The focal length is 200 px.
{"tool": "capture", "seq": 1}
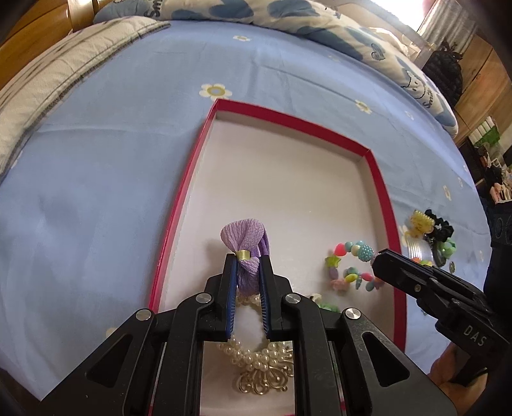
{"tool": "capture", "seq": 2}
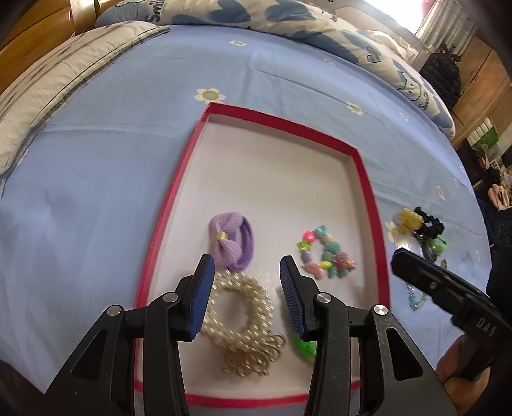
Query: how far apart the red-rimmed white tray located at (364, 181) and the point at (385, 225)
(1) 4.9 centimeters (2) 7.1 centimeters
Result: (2) 7.1 centimeters
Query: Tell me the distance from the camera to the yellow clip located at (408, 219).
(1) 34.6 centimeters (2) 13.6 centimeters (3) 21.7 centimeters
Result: (3) 21.7 centimeters
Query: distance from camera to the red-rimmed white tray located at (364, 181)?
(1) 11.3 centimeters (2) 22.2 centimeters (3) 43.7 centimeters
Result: (2) 22.2 centimeters
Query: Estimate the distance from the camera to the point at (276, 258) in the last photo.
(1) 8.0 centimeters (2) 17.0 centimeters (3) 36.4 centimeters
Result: (2) 17.0 centimeters
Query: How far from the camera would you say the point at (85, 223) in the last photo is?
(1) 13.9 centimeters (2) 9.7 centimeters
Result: (1) 13.9 centimeters
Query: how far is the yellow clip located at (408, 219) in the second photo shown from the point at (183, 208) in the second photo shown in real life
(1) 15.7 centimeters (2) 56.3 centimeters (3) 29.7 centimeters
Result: (3) 29.7 centimeters
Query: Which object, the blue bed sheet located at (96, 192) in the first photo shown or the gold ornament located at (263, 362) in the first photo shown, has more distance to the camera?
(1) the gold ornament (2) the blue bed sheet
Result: (2) the blue bed sheet
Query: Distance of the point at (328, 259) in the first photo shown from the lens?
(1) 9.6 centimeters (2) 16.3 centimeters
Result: (2) 16.3 centimeters
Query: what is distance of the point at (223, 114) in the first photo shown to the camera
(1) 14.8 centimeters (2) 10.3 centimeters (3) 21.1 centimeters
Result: (3) 21.1 centimeters
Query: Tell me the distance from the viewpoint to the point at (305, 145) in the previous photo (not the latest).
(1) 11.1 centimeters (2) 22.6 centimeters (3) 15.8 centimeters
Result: (2) 22.6 centimeters
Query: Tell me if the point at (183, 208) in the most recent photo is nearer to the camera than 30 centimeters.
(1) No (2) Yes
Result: (2) Yes
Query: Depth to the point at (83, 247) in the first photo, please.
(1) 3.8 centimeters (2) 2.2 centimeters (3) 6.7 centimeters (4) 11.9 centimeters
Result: (4) 11.9 centimeters
